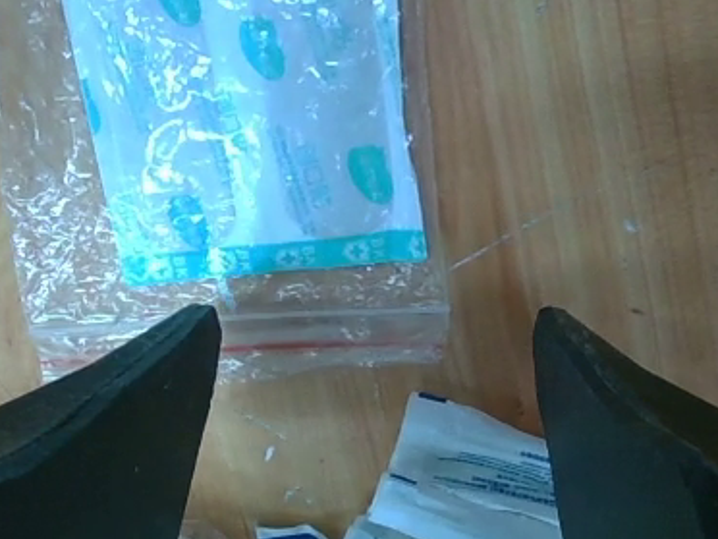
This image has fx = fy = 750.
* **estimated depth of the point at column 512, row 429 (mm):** 156
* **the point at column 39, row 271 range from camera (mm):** 166
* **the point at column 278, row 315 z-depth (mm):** 161
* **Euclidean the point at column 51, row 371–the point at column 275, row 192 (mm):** 68
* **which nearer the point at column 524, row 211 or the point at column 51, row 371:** point at column 524, row 211
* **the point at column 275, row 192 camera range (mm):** 151
